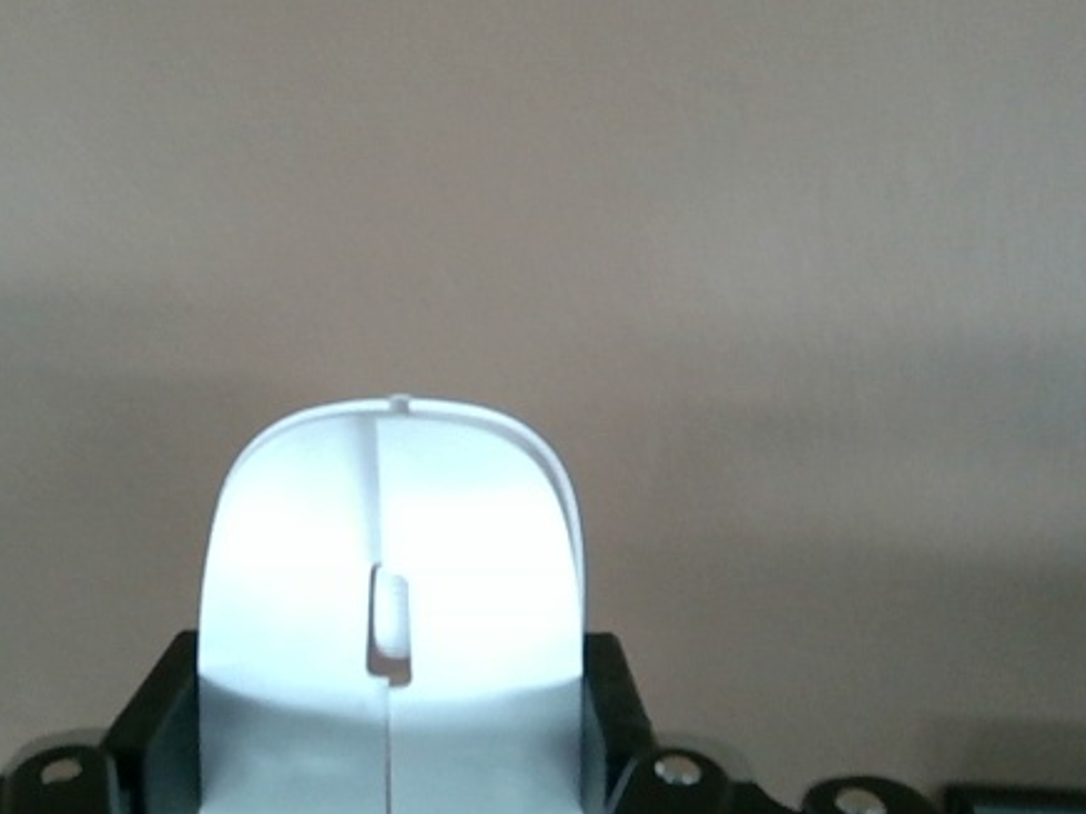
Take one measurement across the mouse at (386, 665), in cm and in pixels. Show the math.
Real size ~ 5.3 cm
Edge pixels: (200, 665), (581, 665)
Apparent size = 581 - 200 = 381 px
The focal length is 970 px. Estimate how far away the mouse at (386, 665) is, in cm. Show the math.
Depth = focal length * real size / apparent size = 970 * 5.3 / 381 = 13.5 cm
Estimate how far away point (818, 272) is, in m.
0.267
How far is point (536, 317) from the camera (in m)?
0.266
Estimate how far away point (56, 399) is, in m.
0.266
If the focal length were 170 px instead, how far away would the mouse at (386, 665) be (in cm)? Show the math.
Depth = focal length * real size / apparent size = 170 * 5.3 / 381 = 2.4 cm
